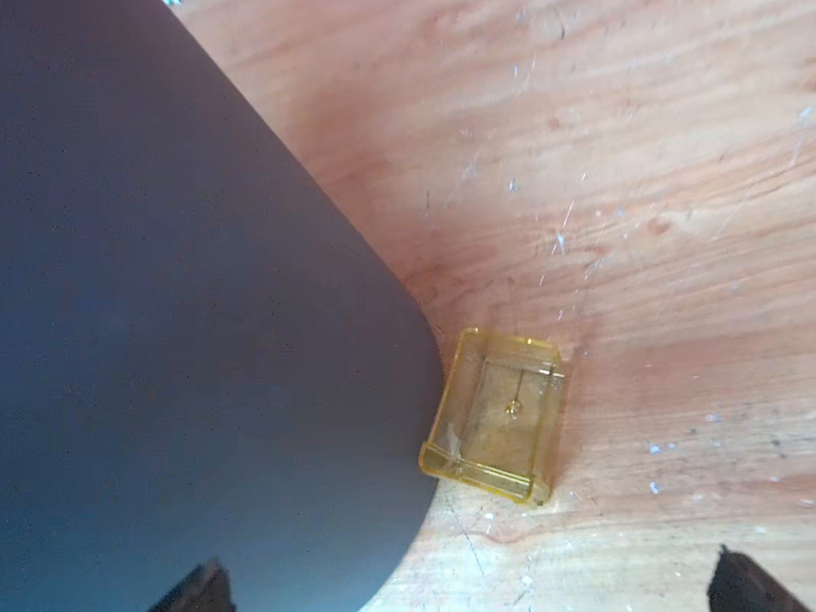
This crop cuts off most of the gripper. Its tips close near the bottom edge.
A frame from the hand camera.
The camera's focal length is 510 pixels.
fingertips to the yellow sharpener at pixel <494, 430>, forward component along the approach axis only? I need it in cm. 12.0 centimetres
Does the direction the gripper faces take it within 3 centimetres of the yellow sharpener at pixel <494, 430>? No
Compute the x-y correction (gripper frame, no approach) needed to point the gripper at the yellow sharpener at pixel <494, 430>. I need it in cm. 0.9 centimetres to the right / 6.8 centimetres down
